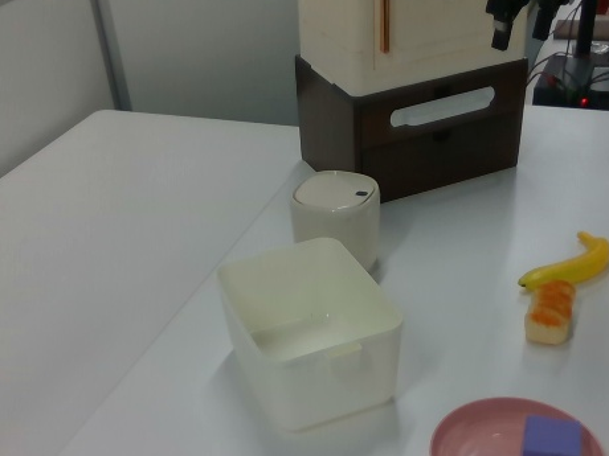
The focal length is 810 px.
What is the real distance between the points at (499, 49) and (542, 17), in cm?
9.7
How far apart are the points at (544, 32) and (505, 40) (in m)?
0.09
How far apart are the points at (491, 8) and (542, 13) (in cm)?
11.6
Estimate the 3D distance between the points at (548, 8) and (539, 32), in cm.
3.3
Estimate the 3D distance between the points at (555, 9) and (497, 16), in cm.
12.1
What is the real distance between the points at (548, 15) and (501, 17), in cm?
11.7
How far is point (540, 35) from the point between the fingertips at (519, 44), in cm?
4.4
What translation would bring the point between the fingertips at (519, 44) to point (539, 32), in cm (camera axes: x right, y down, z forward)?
3.2, -2.3, 2.0
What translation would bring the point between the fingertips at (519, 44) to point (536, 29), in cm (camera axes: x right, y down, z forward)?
2.9, -2.7, 2.2
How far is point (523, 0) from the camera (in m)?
1.02
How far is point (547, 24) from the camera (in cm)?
109.4
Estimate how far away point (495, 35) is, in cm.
104.5
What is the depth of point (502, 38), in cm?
104.5
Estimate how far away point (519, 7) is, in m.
1.02
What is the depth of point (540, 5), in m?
1.09
